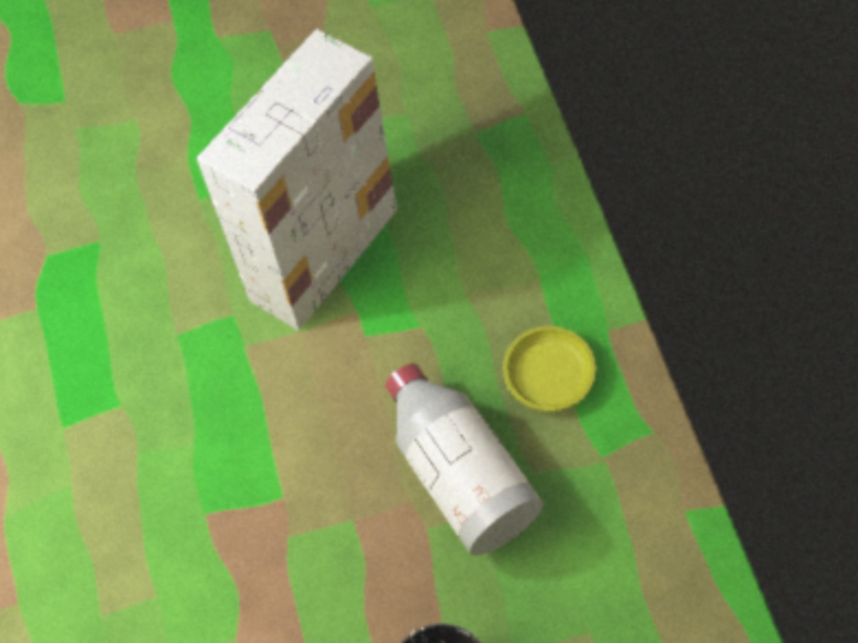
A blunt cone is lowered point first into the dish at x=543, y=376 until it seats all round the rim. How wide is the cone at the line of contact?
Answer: Around 0.065 meters.
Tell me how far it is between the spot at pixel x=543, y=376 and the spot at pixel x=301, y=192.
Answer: Around 0.242 meters.
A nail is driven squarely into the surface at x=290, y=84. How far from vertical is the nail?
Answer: Around 0°.
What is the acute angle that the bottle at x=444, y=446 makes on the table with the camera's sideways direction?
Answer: Around 58°.
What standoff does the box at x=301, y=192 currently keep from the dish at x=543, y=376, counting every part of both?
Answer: Around 0.154 meters.
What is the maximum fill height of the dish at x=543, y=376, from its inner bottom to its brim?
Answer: Around 0.012 meters.
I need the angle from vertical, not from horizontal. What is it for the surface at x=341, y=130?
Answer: Around 0°.
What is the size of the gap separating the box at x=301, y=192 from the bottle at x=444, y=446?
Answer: Around 0.098 meters.
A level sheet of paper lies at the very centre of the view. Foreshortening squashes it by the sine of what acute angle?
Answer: Around 62°.
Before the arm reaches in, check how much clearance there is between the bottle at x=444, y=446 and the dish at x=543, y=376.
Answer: Around 0.036 meters.
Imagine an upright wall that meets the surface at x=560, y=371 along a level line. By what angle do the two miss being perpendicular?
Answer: Around 0°.
